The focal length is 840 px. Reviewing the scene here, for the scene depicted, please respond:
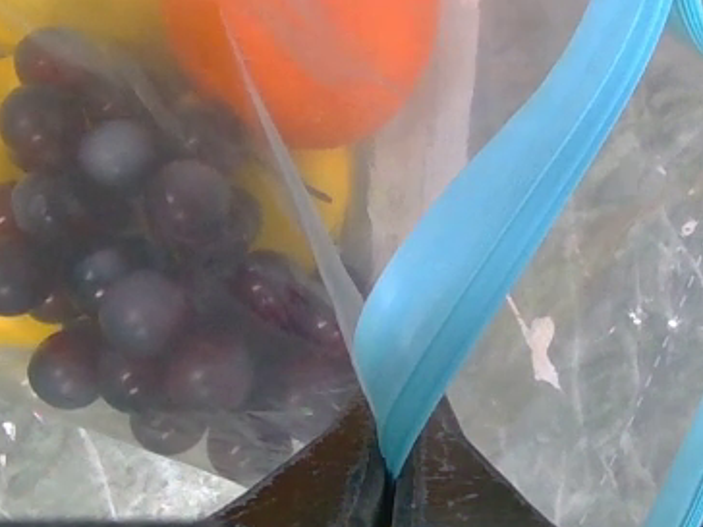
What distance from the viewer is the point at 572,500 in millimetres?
366

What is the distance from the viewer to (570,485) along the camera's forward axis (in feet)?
1.195

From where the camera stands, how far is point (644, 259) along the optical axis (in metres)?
0.349

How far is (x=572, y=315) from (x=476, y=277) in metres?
0.263

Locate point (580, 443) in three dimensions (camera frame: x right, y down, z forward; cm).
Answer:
(10.2, 8.0, 36.1)

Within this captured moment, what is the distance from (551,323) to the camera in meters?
0.349

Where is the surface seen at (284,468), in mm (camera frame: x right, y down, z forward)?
(-7, 24, 97)

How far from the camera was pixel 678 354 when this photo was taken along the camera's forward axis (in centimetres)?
35.8

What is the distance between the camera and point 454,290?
10.0cm

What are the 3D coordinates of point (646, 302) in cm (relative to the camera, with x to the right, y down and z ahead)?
(12.9, 1.7, 35.2)

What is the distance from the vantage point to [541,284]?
34.6cm

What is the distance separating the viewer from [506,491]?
87mm

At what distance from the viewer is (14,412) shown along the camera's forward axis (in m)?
0.331

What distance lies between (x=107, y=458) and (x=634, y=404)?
0.732 feet

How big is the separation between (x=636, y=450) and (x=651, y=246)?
0.309ft
